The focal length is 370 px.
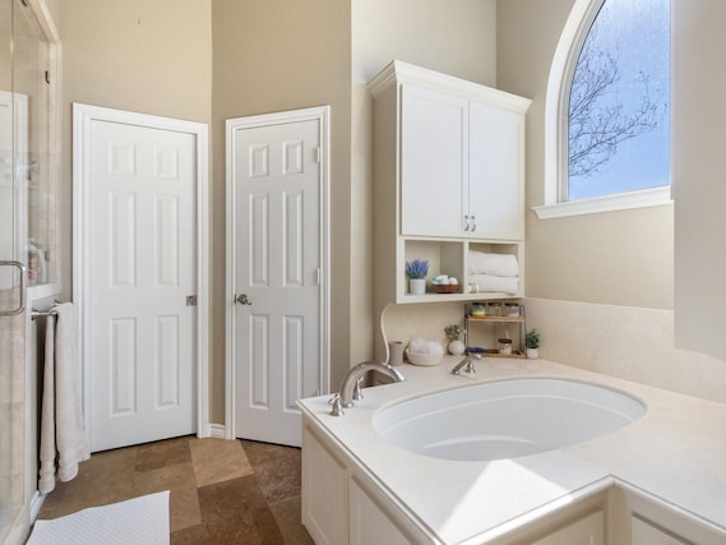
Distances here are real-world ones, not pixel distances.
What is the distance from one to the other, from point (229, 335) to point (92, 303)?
32.8 inches

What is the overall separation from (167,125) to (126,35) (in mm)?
587

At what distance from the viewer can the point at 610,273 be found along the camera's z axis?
2.02 metres

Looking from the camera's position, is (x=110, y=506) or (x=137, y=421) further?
(x=137, y=421)

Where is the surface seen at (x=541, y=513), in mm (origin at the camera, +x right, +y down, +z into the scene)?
(434, 587, 913)

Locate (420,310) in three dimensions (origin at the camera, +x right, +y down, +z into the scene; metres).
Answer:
(0.37, 0.25, 2.40)

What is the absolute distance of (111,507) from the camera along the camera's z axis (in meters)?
1.78

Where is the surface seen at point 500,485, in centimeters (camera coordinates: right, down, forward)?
(37, 57, 100)

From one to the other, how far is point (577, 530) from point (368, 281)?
153 centimetres

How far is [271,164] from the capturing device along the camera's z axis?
2.42 m

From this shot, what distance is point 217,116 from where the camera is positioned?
99.4 inches

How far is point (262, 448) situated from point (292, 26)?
2701mm

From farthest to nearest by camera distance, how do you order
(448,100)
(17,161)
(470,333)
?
(470,333), (448,100), (17,161)

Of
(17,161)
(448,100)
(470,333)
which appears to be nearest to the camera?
(17,161)

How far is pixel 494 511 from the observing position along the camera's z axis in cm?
90

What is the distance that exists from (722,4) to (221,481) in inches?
101

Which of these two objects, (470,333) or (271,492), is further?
(470,333)

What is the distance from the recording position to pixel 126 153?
2362 mm

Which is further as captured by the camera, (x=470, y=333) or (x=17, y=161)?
(x=470, y=333)

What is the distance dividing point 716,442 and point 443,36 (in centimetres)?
257

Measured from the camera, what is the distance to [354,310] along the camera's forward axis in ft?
7.35

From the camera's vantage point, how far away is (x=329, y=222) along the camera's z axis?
230 cm

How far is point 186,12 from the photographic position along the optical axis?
97.9 inches
